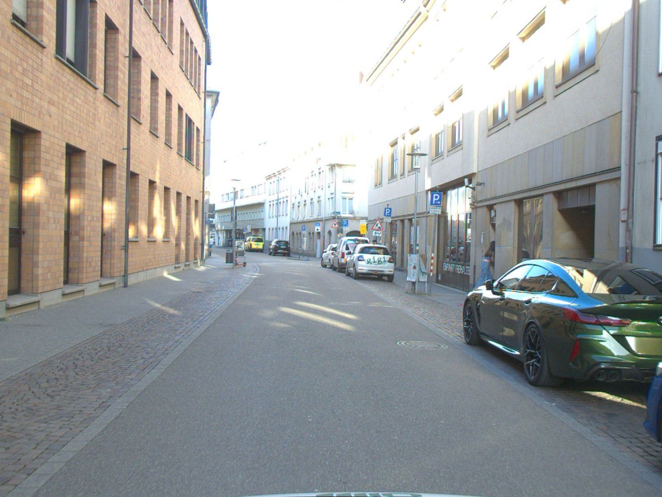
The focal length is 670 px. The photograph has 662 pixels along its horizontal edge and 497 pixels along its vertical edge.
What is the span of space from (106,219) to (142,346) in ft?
36.4

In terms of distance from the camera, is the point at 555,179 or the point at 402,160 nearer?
the point at 555,179

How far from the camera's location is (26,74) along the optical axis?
12.7m

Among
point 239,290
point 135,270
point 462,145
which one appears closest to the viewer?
point 239,290

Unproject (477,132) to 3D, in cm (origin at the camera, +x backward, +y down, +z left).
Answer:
(-2317, -383, -508)

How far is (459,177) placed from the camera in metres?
26.2

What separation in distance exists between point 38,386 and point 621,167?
404 inches

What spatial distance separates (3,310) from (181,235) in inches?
782

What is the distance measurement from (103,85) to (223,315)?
814 centimetres

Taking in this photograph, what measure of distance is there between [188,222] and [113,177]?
14989 millimetres

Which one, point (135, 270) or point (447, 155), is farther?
point (447, 155)

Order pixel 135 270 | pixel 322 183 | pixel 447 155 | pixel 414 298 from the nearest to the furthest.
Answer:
pixel 414 298 → pixel 135 270 → pixel 447 155 → pixel 322 183

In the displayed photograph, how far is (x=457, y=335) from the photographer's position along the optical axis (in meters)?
11.2

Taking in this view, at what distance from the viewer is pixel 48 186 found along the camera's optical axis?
13897 mm

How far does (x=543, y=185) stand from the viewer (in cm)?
1633

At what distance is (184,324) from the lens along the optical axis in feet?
38.9

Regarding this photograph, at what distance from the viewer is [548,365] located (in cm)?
735

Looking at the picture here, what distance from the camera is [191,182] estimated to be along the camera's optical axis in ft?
113

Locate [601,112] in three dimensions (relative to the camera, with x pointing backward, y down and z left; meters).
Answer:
(-13.20, -2.57, -5.37)

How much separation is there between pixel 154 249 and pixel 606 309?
20.7m

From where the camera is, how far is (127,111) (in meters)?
20.5

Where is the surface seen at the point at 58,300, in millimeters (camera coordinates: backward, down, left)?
(-14630, 1085, 5955)

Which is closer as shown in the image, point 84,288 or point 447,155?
point 84,288
